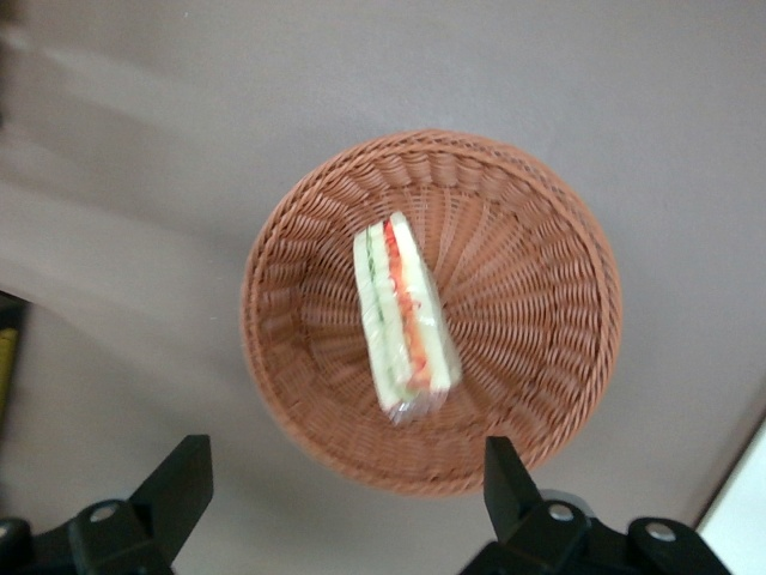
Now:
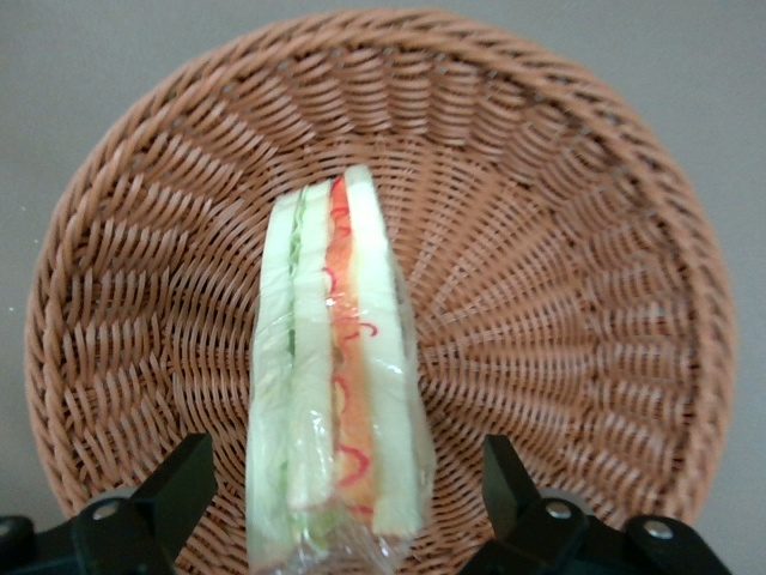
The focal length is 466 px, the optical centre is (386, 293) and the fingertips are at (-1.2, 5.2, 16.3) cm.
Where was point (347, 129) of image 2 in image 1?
[386, 188]
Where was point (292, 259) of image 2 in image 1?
[372, 273]
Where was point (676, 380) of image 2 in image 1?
[593, 303]
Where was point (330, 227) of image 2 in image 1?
[388, 251]
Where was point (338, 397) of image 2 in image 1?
[407, 337]
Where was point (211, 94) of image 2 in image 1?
[315, 192]
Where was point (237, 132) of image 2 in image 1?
[328, 204]
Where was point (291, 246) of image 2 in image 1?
[369, 265]
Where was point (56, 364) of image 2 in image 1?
[257, 310]
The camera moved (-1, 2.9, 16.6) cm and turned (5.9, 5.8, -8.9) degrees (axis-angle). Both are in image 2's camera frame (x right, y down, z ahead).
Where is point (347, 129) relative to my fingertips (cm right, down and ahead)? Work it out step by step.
Same point in image 1: (386, 188)
Lens distortion: small
Without the rotation = (386, 188) rotated by (-5.9, -5.8, 8.9) degrees = (352, 235)
Shift in y = 235 - 129 = 106 px
Pixels from centre = 235 - 293 = -58 px
Depth = (focal length * move down - pixels from centre * move ahead) / shift = (466 * 2.9 - (-58) * 16.6) / 106 = (1351.4 - (-962.8)) / 106 = 2314.2 / 106 = 21.8 cm
Right of the camera = (x - centre x) * depth / focal length = (347 - 386) * 21.8 / 466 = -1.8 cm
Down from the camera = (y - centre y) * depth / focal length = (129 - 293) * 21.8 / 466 = -7.7 cm
Offset = (right, down, depth) - fingertips = (-1.8, -7.7, 21.8) - (-1.2, 5.2, 16.3) = (-0.6, -12.9, 5.5) cm
Would closing now pinch that exact spot? no
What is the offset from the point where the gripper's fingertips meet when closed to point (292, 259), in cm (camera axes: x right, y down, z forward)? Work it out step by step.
Same point in image 1: (372, 273)
Lens distortion: small
Without the rotation = (372, 273) rotated by (-5.9, -5.8, 8.9) degrees = (324, 315)
Shift in y = 315 - 259 = 56 px
Pixels from centre = 315 - 293 = 22 px
Depth = (focal length * move down - pixels from centre * move ahead) / shift = (466 * 2.9 - 22 * 16.6) / 56 = (1351.4 - 365.2) / 56 = 986.2 / 56 = 17.6 cm
Right of the camera = (x - centre x) * depth / focal length = (292 - 386) * 17.6 / 466 = -3.6 cm
Down from the camera = (y - centre y) * depth / focal length = (259 - 293) * 17.6 / 466 = -1.3 cm
Offset = (right, down, depth) - fingertips = (-3.6, -1.3, 17.6) - (-1.2, 5.2, 16.3) = (-2.4, -6.5, 1.3) cm
Would closing now pinch that exact spot? no
